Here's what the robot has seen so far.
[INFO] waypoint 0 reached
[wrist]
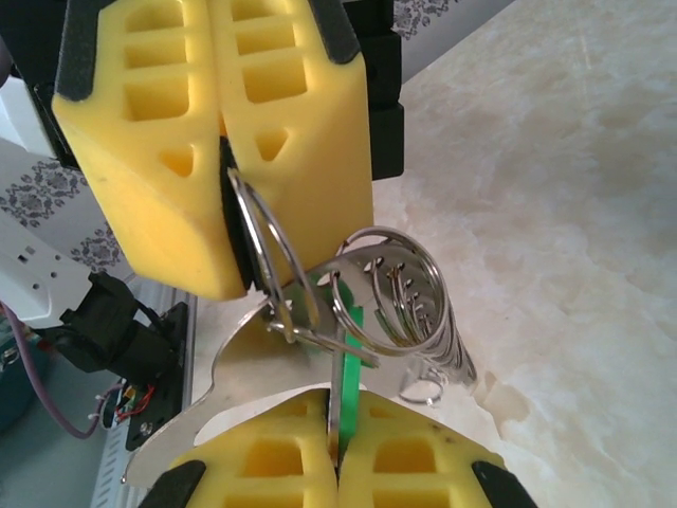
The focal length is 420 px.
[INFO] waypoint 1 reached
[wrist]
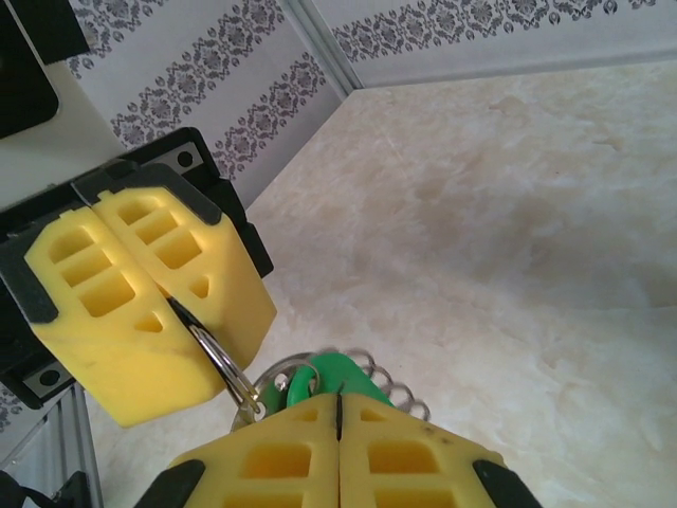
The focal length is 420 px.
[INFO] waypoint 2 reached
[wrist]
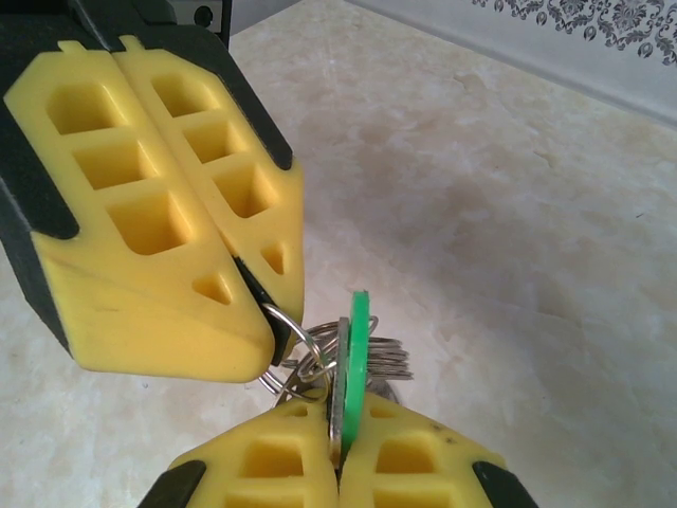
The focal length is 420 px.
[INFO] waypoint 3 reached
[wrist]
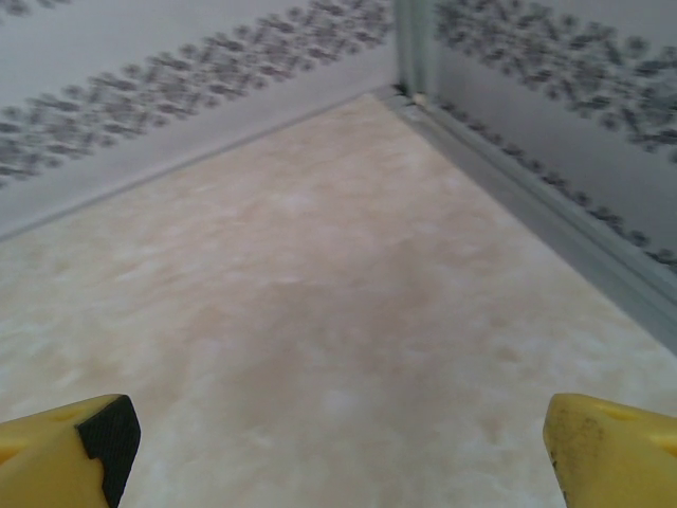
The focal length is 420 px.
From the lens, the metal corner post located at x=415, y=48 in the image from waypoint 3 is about 49.7 centimetres away.
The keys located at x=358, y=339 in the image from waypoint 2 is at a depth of 6.6 centimetres.
